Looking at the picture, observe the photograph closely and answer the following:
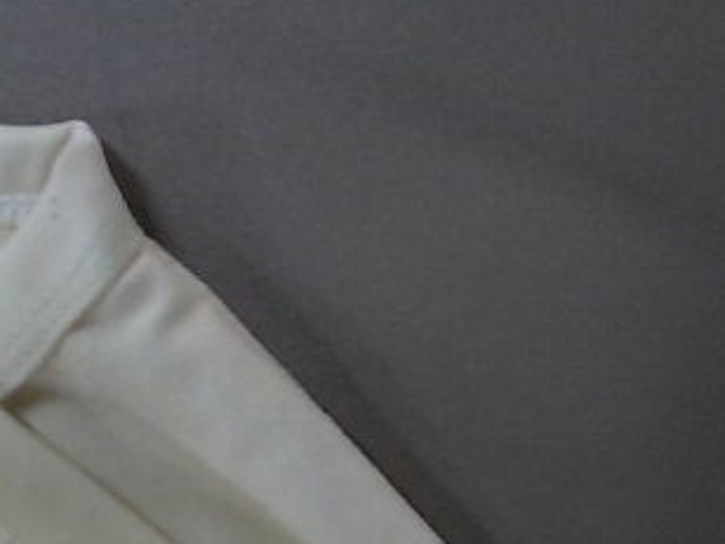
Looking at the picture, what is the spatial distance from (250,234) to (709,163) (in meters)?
0.07

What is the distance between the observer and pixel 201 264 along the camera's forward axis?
16.8cm

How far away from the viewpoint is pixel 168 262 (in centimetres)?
16.5

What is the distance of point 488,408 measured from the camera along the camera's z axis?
0.16 meters

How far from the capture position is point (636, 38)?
0.16m

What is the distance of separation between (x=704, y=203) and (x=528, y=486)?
0.05 metres

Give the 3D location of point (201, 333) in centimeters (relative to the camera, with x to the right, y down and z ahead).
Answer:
(-2.4, 0.9, 16.3)

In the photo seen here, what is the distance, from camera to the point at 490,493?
0.16m

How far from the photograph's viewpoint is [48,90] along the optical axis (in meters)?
0.17

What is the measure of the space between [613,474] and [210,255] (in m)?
0.07

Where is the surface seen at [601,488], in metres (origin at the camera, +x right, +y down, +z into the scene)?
(0.034, 0.031, 0.162)

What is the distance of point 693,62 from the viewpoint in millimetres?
161

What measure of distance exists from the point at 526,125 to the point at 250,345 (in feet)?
0.17

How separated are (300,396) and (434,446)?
0.070 ft

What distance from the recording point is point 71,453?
165mm

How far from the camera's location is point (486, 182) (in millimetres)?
164

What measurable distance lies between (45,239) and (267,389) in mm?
41

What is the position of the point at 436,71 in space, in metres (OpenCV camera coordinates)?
(0.011, -0.030, 0.164)
